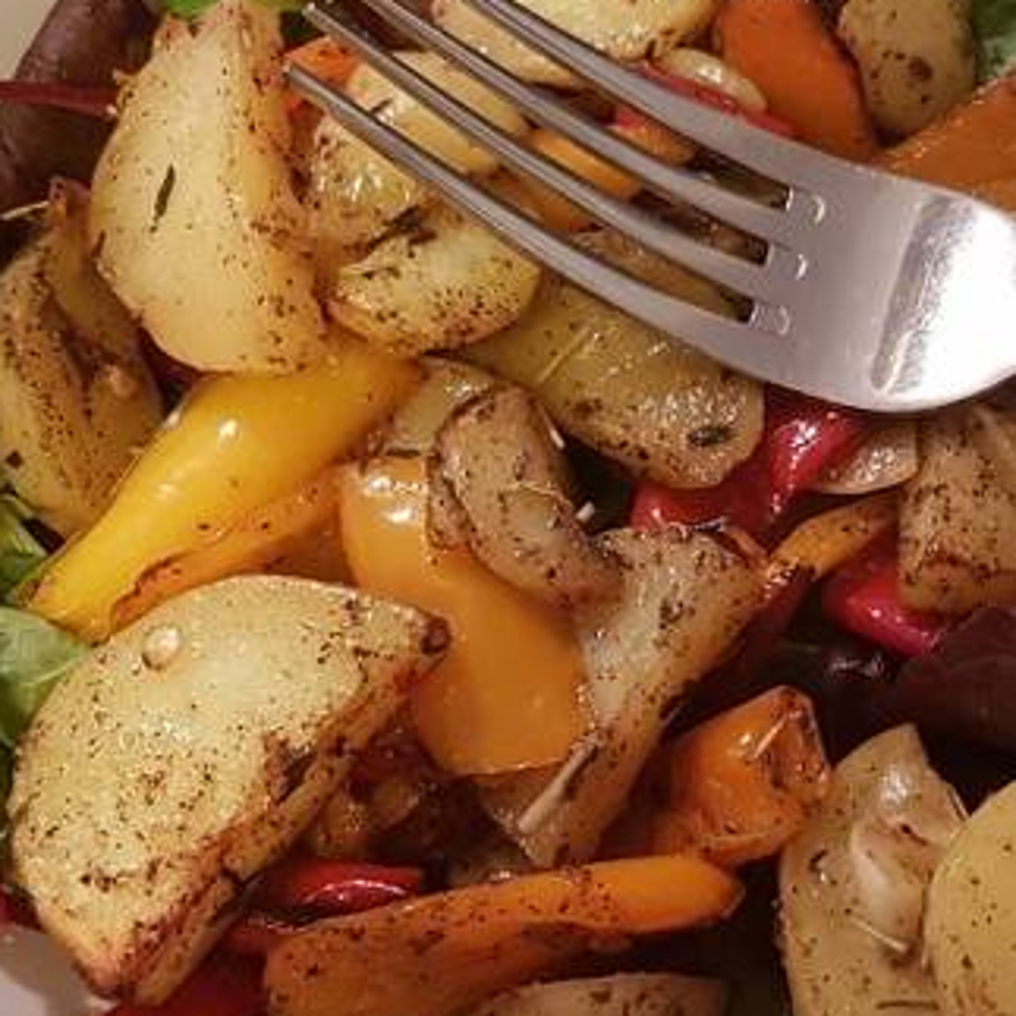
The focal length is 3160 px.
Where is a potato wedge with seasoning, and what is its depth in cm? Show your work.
Pixel: (196, 762)
Edge pixels: (45, 926), (357, 592)
Apparent span = sqrt((357 - 45)^2 + (926 - 592)^2) = 457 px
Real span ≈ 5.1 cm
Distance = focal length * real span / apparent span = 3160 * 5.1 / 457 = 35.3 cm
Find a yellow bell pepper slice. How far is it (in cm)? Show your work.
Pixel: (218, 473)
Edge pixels: (29, 608), (388, 353)
Apparent span = sqrt((388 - 29)^2 + (608 - 353)^2) = 440 px
Real span ≈ 5.3 cm
Distance = focal length * real span / apparent span = 3160 * 5.3 / 440 = 38.1 cm
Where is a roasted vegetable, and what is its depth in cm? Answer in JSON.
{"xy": [463, 957], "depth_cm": 35.6}
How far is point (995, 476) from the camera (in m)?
0.376
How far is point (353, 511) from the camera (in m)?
0.373
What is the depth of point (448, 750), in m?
0.368
